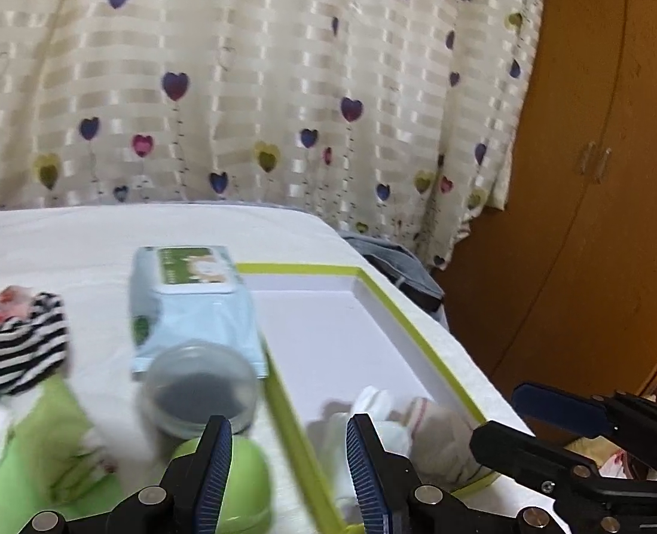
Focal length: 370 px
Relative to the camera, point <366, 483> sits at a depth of 0.086 m.
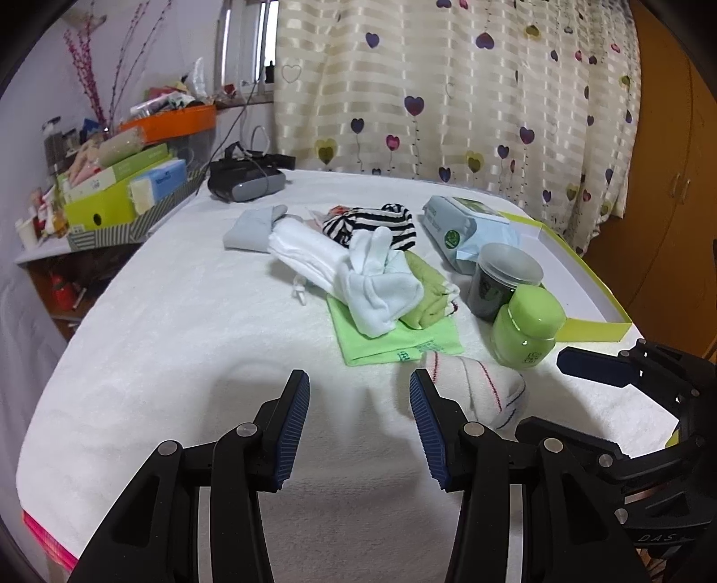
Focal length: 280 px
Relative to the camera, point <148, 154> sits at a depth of 0.406 m.
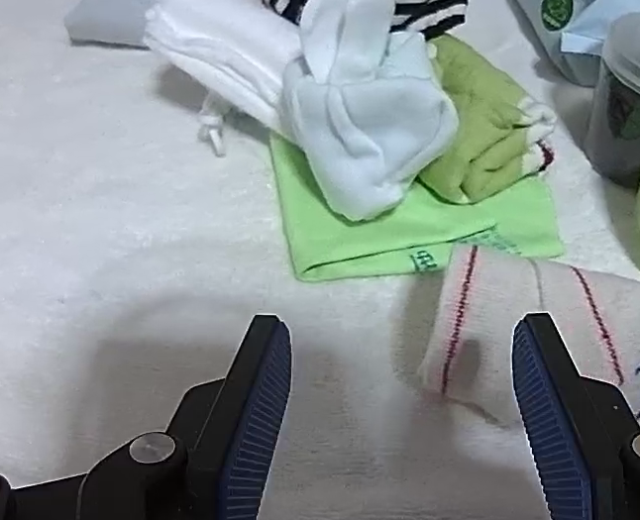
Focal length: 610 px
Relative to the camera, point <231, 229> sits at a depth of 0.234 m.
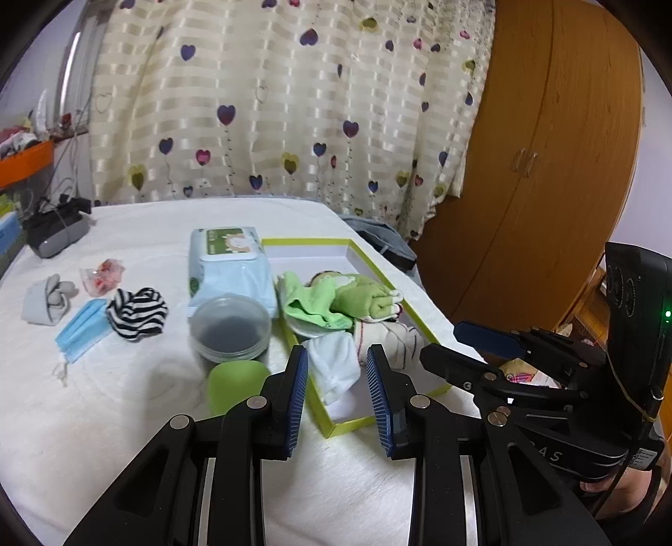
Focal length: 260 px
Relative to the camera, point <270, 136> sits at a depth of 0.656 m.
